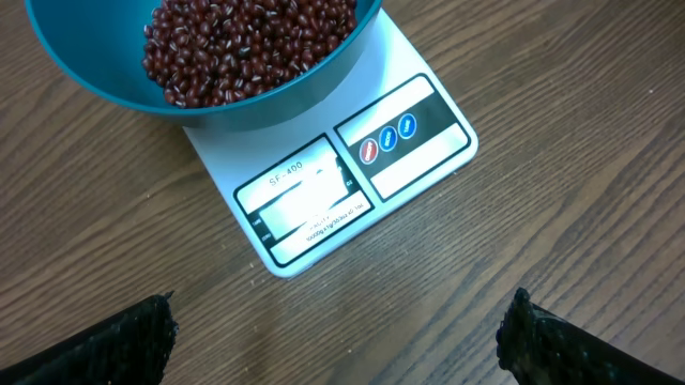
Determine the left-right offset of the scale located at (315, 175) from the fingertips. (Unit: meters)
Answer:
For the scale located at (315, 175): 0.017 meters to the left.
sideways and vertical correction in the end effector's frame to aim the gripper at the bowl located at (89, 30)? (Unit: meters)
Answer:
The alignment correction needed for the bowl located at (89, 30) in gripper coordinates is 0.129 meters to the left and 0.070 meters up.
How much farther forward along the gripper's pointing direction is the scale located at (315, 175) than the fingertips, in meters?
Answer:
The scale located at (315, 175): 0.124 meters.
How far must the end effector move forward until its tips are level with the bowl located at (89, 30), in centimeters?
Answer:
About 12.2 centimeters along the axis.
